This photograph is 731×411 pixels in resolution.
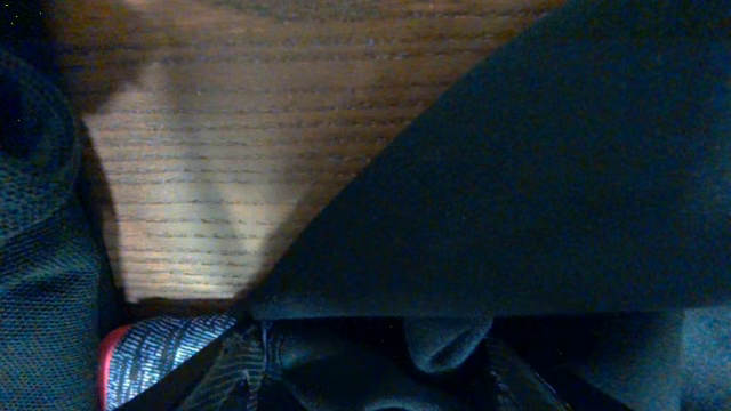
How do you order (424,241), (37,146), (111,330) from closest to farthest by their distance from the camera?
(37,146) → (424,241) → (111,330)

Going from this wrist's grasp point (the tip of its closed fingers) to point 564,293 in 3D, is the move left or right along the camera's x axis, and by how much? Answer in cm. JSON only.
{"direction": "right", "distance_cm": 4.0}

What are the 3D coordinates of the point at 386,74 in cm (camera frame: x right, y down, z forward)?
(0.3, -2.4, 6.7)

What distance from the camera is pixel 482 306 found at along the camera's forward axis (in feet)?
0.247

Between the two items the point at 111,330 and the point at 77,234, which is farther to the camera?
the point at 111,330

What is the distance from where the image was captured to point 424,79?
0.067 metres

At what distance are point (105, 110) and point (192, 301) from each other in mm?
52

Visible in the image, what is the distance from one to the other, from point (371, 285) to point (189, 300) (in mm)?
54

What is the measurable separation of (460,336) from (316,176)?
0.045 metres

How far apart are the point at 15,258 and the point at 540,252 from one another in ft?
0.317

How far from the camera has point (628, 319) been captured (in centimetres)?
7.8

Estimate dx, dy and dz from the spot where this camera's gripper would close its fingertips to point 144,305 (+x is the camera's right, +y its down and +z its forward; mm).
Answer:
(-60, -6, 6)

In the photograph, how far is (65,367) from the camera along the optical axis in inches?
3.30

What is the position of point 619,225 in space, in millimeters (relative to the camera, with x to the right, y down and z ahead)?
(48, 4, 71)

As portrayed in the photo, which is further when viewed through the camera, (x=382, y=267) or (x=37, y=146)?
(x=382, y=267)

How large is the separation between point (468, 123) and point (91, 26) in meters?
0.071

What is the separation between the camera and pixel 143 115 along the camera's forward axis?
74 millimetres

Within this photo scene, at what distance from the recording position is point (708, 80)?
0.062 metres

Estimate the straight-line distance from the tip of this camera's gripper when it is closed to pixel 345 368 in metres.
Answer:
0.010

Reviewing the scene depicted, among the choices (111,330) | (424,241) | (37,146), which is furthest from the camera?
(111,330)

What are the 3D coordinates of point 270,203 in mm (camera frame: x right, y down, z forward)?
(-22, 0, 82)

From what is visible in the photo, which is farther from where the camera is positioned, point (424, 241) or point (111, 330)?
point (111, 330)

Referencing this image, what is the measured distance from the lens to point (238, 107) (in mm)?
72

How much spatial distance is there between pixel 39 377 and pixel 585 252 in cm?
11.9

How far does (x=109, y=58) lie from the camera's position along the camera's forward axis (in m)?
0.069

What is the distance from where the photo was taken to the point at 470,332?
0.078 metres
